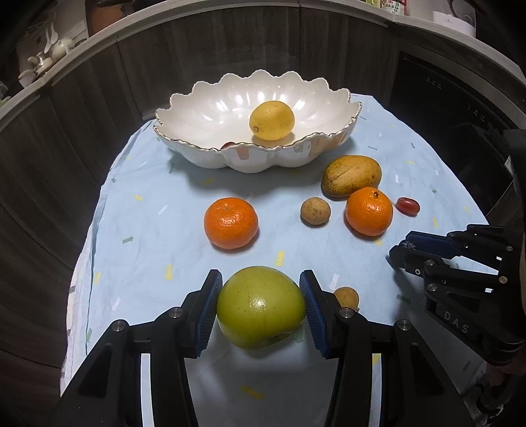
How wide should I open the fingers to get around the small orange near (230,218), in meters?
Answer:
My estimate is 0.04m.
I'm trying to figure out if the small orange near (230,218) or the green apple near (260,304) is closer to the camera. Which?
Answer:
The green apple, by the look of it.
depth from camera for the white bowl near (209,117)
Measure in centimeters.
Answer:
Somewhere near 30cm.
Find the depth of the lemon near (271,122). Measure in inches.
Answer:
Around 9in.
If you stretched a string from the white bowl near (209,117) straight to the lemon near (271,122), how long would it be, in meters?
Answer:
Roughly 0.14m in a straight line.
